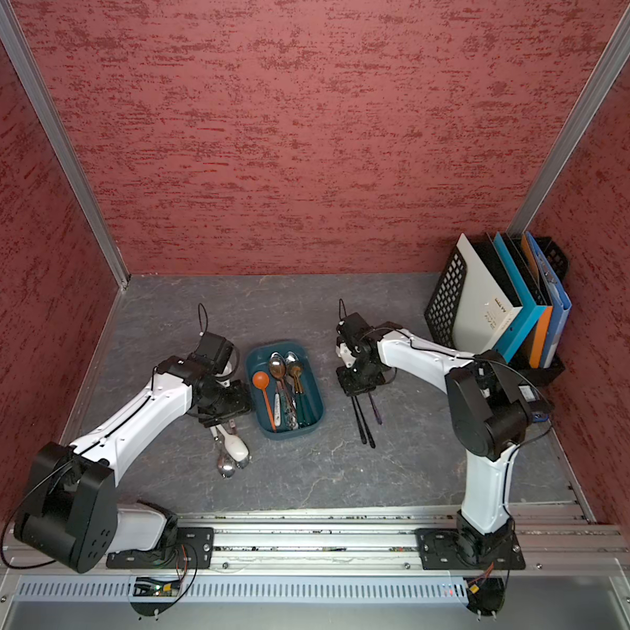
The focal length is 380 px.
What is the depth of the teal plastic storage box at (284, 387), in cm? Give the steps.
Opposite edges: (274, 340), (294, 434)
Real span: about 23.8 cm
Span in the image = sqrt((294 - 274)^2 + (434 - 340)^2) = 96 px
Depth = focal length * real span / span in the image = 380 * 23.8 / 96 = 94.2 cm
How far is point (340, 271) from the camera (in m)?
1.253
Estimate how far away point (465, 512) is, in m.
0.661
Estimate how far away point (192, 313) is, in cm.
113.9
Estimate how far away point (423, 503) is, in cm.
81.5
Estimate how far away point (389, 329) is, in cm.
72.4
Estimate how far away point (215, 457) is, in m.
0.871
